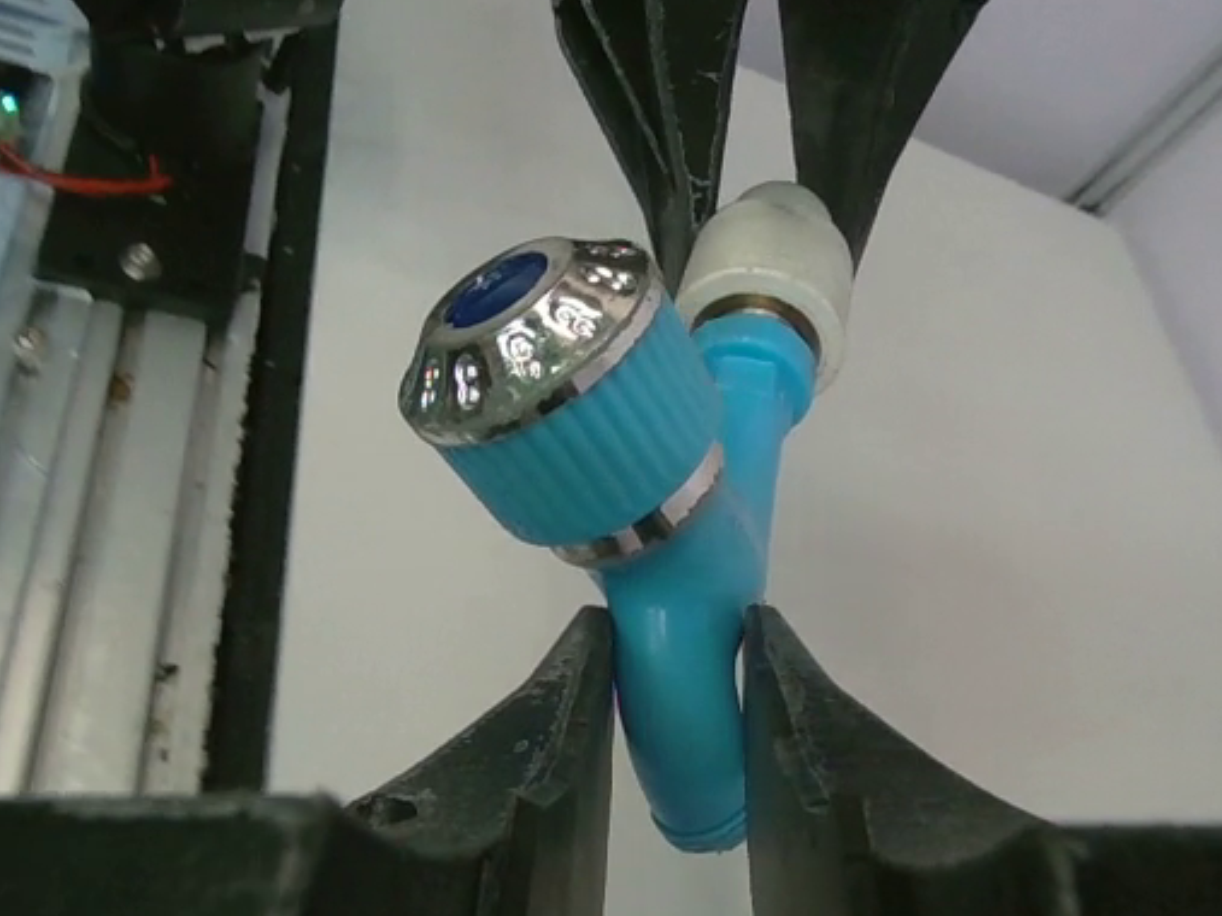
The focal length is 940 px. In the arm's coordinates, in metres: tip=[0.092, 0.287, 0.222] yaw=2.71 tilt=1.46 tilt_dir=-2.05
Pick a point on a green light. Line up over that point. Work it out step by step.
Green light: at (6, 104)
Where the gripper would land: (680, 626)
Error right in the picture ≈ -0.214 m
Error up in the picture ≈ 0.289 m
Picture right, in the arm's axes = (cos(yaw), sin(yaw)) = (cos(2.71), sin(2.71)) = (-0.908, 0.418)
Picture up, in the arm's axes = (-sin(yaw), cos(yaw)) = (-0.418, -0.908)
Move = error right · picture right + error up · picture up = -0.214 · (-0.908, 0.418) + 0.289 · (-0.418, -0.908) = (0.074, -0.352) m
New position = tip + move = (0.092, 0.287) + (0.074, -0.352) = (0.166, -0.065) m
Distance to move = √(0.074² + (-0.352)²) = 0.360 m
Lined up already (within 0.02 m)? 0.360 ≥ 0.02, so no
